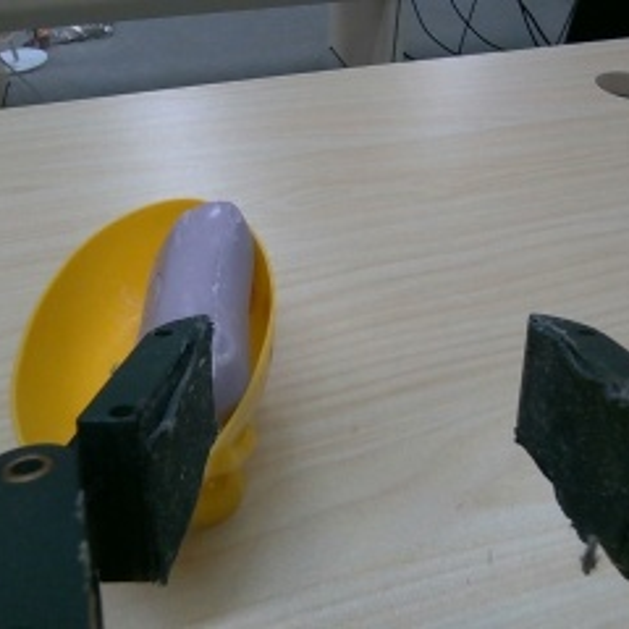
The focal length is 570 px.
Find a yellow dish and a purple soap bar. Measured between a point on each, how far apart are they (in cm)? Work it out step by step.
Yellow dish: pixel (85, 323), depth ≈ 19.2 cm
Purple soap bar: pixel (200, 281), depth ≈ 16.7 cm
Offset in the image plane ≈ 4.6 cm
Depth offset = 19.2 - 16.7 = 2.5 cm
Total distance = √(offset in the image plane² + depth offset²) = √(4.6² + 2.5²) = 5.2 cm
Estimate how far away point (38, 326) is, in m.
0.176
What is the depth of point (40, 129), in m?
0.368
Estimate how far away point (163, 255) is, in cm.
18.0
